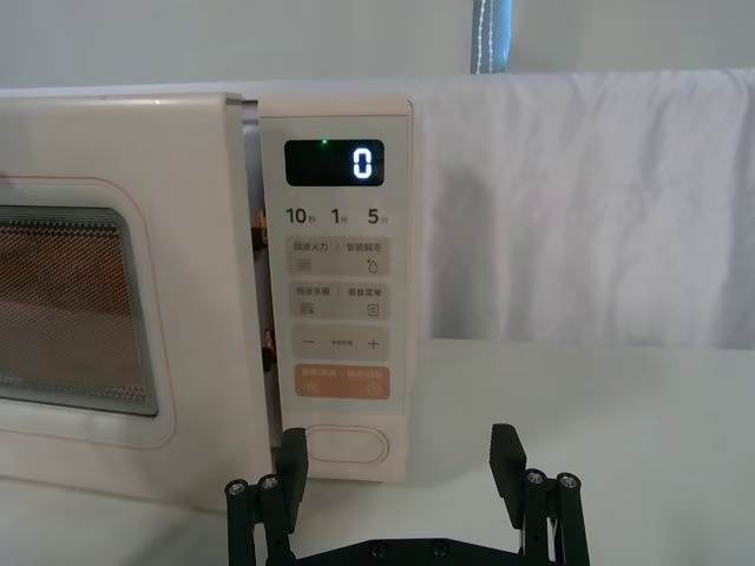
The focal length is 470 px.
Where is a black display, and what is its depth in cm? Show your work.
Pixel: (315, 162)
Opposite edges: (286, 162), (382, 162)
Size in pixels = 382 - 286 = 96 px
Actual size ~ 5.2 cm
Depth = focal length * actual size / size in pixels = 470 * 5.2 / 96 = 25.5 cm
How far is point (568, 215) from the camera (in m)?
0.586
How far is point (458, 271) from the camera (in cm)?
62.4
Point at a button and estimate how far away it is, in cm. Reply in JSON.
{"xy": [332, 442], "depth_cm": 30.2}
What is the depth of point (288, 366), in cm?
28.6
